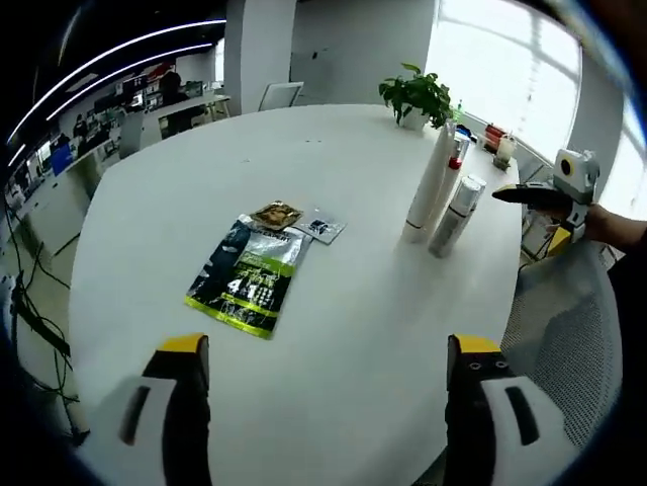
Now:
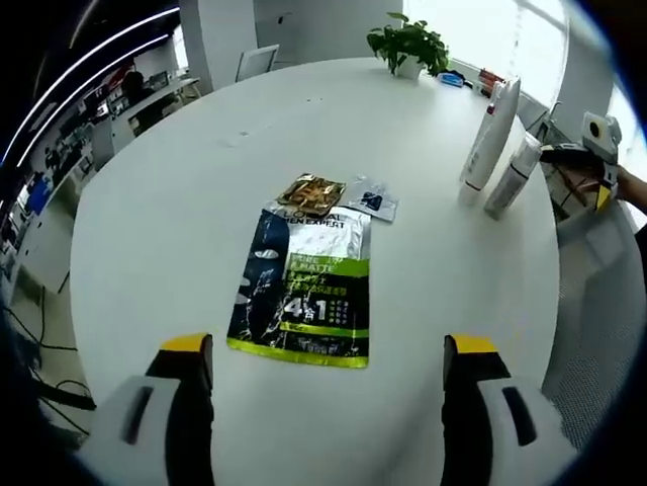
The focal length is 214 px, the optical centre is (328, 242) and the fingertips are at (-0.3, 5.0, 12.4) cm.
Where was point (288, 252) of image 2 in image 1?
[243, 250]
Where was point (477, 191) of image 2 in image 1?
[417, 229]
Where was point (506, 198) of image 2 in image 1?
[445, 237]
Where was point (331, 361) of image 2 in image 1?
[246, 328]
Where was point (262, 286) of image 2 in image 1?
[219, 268]
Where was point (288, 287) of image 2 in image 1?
[235, 272]
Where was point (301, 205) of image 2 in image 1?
[265, 221]
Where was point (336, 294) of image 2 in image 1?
[265, 283]
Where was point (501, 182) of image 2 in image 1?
[441, 222]
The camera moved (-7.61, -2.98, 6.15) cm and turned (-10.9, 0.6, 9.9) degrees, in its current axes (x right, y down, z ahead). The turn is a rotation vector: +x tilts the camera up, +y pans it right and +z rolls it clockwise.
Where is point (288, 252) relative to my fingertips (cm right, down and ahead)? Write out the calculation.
In image 1: (243, 250)
Lens distortion: too large to triangulate
Estimated depth ≈ 20.2 cm
Right of the camera = (x - centre x) × depth / focal length = (288 - 328) × 20.2 / 214 = -3.8 cm
Down from the camera = (y - centre y) × depth / focal length = (252 - 242) × 20.2 / 214 = 0.9 cm
Offset = (right, down, depth) - fingertips = (-3.8, 0.9, 20.2) - (-0.3, 5.0, 12.4) = (-3.5, -4.1, 7.8) cm
Between the fingers? no
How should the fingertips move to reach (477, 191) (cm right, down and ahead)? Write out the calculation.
In image 1: (417, 229)
Lens distortion: too large to triangulate
Estimated depth ≈ 21.7 cm
Right of the camera ≈ 19.0 cm
Down from the camera ≈ -6.4 cm
Offset = (right, down, depth) - fingertips = (19.0, -6.4, 21.7) - (-0.3, 5.0, 12.4) = (19.3, -11.4, 9.3) cm
Between the fingers? no
